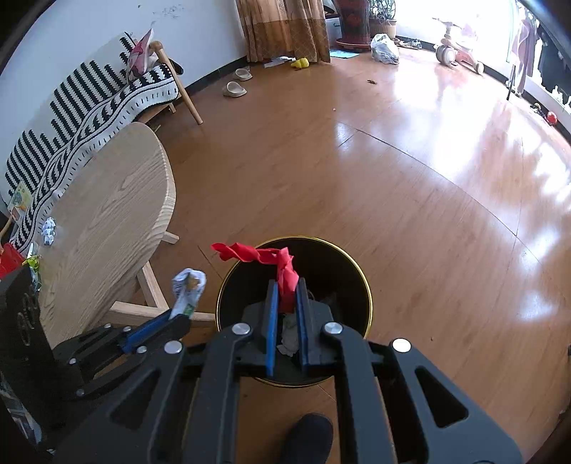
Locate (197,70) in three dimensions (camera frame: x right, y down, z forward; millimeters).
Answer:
(-817, -1498, 1455)

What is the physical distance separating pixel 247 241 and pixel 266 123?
0.668 m

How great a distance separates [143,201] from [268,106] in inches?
44.20

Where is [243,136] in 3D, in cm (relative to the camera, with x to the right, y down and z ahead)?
(-21.3, -48.3, 99.4)

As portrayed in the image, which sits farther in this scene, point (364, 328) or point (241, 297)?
point (241, 297)

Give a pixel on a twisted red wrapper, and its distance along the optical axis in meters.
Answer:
(282, 266), 0.125 meters

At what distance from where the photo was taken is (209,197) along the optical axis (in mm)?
835

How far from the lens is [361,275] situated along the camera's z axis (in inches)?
12.37

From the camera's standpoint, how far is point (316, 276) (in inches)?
18.69

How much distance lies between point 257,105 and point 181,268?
3.333ft

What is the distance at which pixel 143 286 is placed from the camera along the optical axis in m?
0.415

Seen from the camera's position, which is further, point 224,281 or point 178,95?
point 178,95

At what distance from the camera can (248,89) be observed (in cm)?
130.5

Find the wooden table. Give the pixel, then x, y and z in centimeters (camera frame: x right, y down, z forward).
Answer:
(118, 200), at (-24.3, -4.9, 24.5)

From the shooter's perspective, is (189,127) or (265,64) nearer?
(189,127)

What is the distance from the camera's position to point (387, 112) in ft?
2.921

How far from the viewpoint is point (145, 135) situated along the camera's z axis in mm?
333

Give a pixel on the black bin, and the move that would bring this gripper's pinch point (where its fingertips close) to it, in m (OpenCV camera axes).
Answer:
[362,282], offset (0.114, 0.037, 0.183)

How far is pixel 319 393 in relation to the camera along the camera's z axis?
0.437 m

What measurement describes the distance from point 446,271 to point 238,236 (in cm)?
66.9
